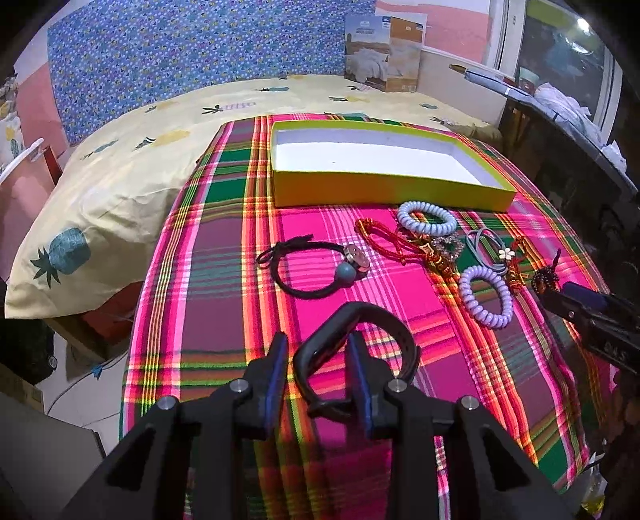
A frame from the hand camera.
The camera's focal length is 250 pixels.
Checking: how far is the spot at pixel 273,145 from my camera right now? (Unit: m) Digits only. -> 0.232
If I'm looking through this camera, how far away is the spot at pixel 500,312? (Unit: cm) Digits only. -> 14.5
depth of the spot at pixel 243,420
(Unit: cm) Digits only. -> 6.5
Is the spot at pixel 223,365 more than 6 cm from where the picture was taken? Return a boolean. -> true
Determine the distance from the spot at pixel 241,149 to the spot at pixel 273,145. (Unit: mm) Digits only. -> 67
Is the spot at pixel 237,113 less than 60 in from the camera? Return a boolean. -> true
